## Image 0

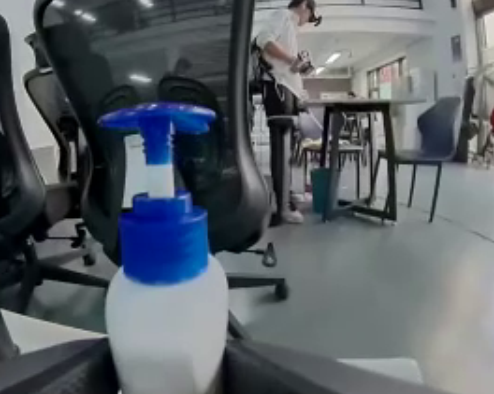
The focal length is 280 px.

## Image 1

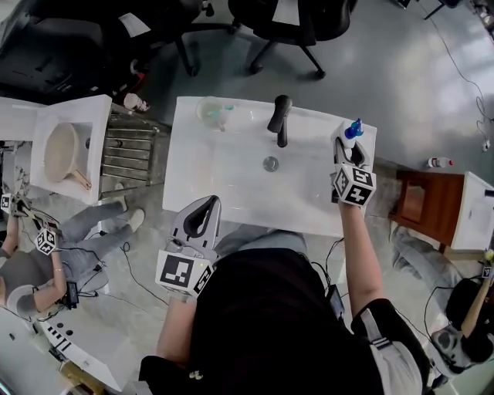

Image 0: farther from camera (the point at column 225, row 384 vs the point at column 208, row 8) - The point at column 208, row 8.
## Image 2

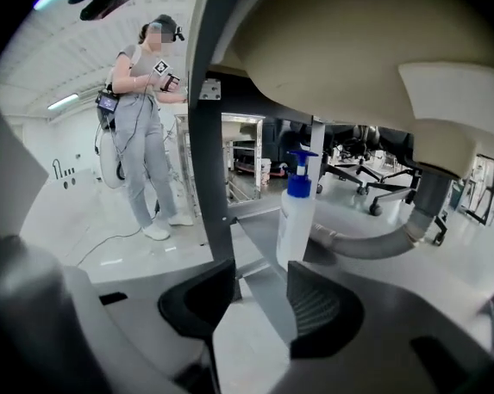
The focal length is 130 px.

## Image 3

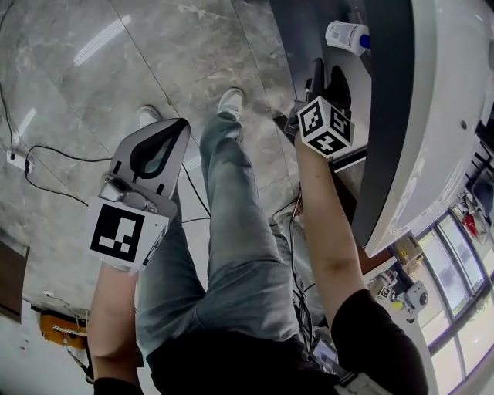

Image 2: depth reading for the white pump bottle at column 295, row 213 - 14 centimeters.
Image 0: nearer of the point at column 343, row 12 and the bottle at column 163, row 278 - The bottle at column 163, row 278.
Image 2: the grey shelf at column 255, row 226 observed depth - 30 centimeters.
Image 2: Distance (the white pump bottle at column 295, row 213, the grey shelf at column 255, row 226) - 17 centimeters.
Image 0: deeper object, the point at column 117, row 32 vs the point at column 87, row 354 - The point at column 117, row 32.
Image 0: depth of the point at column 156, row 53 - 51 centimeters.
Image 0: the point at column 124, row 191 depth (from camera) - 55 centimeters.
